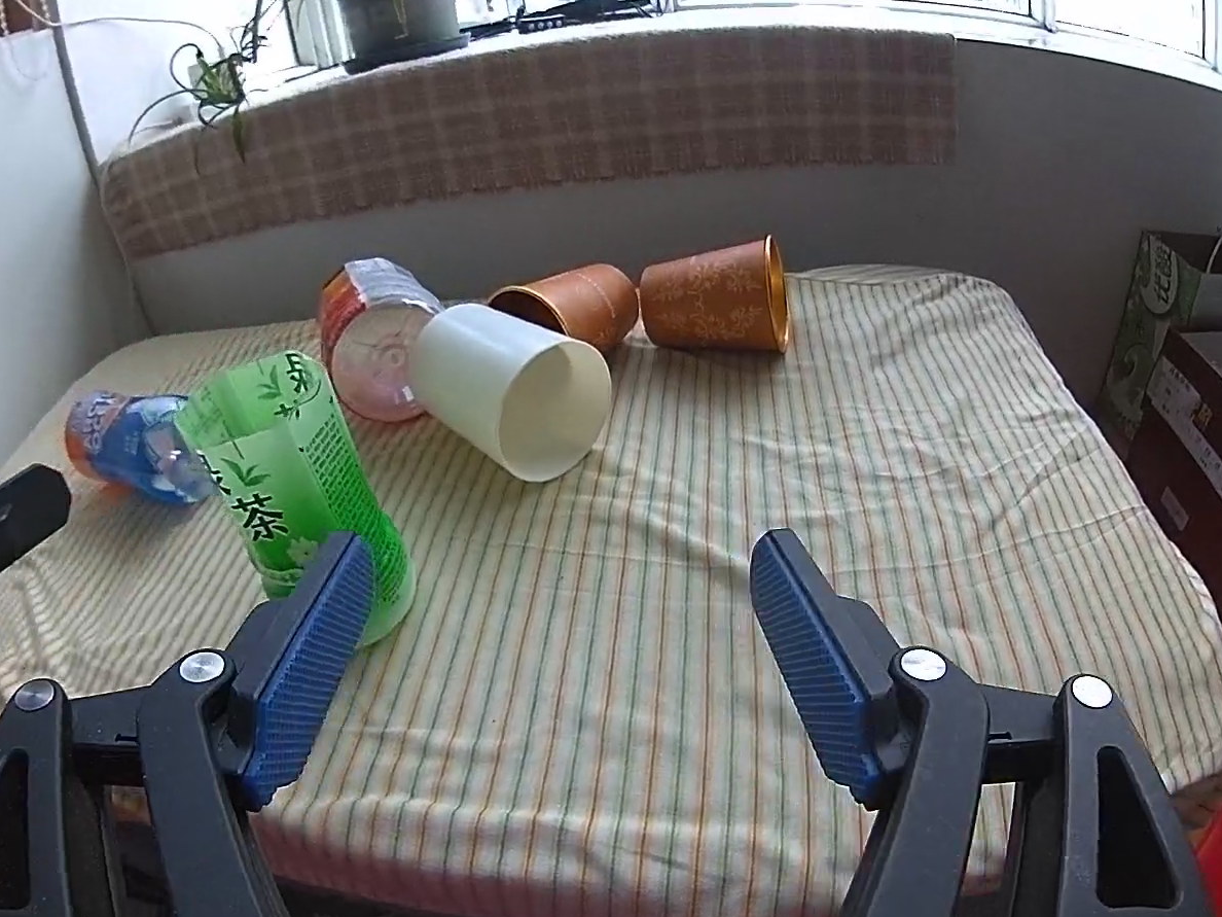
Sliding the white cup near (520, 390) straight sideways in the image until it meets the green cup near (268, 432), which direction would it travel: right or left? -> Left.
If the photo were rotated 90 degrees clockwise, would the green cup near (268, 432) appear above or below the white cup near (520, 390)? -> Above.
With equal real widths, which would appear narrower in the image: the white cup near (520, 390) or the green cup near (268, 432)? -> The white cup.
